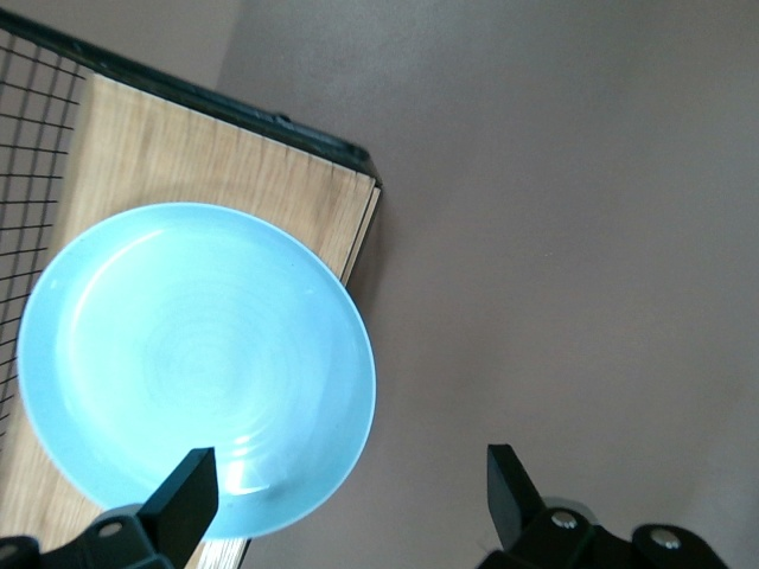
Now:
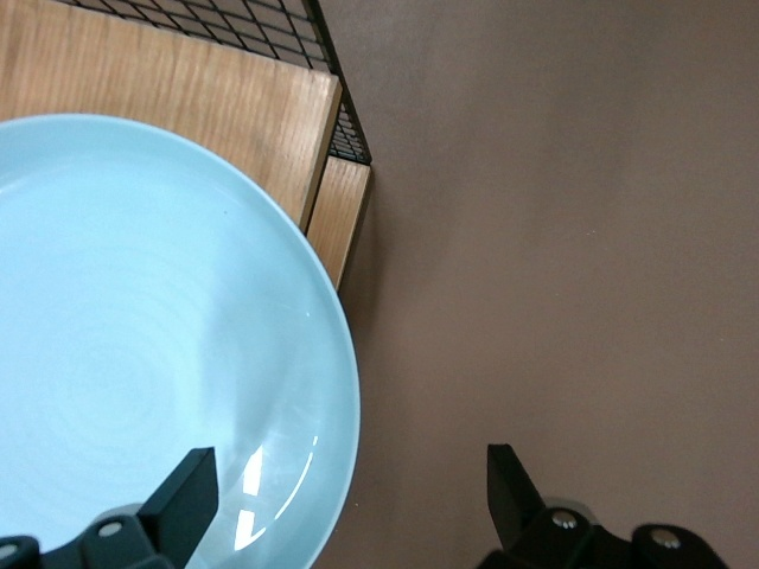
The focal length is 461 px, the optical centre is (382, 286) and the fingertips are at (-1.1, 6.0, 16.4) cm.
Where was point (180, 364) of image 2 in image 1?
[257, 363]
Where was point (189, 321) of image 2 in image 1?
[263, 334]
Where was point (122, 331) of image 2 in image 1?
[219, 339]
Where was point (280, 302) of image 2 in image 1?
[323, 324]
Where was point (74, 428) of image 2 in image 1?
[183, 398]
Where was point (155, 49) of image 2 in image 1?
[249, 147]
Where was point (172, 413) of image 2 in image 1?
[250, 393]
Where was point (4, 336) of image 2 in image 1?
[137, 336]
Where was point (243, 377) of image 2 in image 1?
[297, 370]
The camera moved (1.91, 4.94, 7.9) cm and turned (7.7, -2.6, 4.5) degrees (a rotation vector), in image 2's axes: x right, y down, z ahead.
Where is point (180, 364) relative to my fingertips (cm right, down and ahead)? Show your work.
Same point in image 1: (257, 363)
Lens distortion: small
Corrected for the turn = (257, 363) rotated by (-7.7, 2.6, -4.5) degrees = (284, 436)
Shift in x = 284 - 180 = 104 px
Pixels from centre = 284 - 382 = -98 px
Depth = (focal length * move right - pixels from centre * move ahead) / shift = (461 * 1.91 - (-98) * 7.9) / 104 = (880.51 - (-774.2)) / 104 = 1654.71 / 104 = 15.9 cm
Right of the camera = (x - centre x) * depth / focal length = (180 - 382) * 15.9 / 461 = -7.0 cm
Down from the camera = (y - centre y) * depth / focal length = (364 - 286) * 15.9 / 461 = 2.7 cm
From the fingertips = (right, down, depth) - fingertips = (-7.0, 2.7, 15.9) - (-1.1, 6.0, 16.4) = (-5.9, -3.3, -0.5) cm
Is that point where the fingertips would close? no
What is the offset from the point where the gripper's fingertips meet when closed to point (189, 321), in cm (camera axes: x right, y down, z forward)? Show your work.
Same point in image 1: (263, 334)
Lens distortion: small
Corrected for the turn = (263, 334) rotated by (-7.7, 2.6, -4.5) degrees = (289, 406)
Shift in x = 289 - 189 = 100 px
Pixels from centre = 289 - 382 = -93 px
Depth = (focal length * move right - pixels from centre * move ahead) / shift = (461 * 1.91 - (-93) * 7.9) / 100 = (880.51 - (-734.7)) / 100 = 1615.21 / 100 = 16.2 cm
Right of the camera = (x - centre x) * depth / focal length = (189 - 382) * 16.2 / 461 = -6.8 cm
Down from the camera = (y - centre y) * depth / focal length = (321 - 286) * 16.2 / 461 = 1.2 cm
From the fingertips = (right, down, depth) - fingertips = (-6.8, 1.2, 16.2) - (-1.1, 6.0, 16.4) = (-5.7, -4.8, -0.2) cm
Is that point where the fingertips would close? no
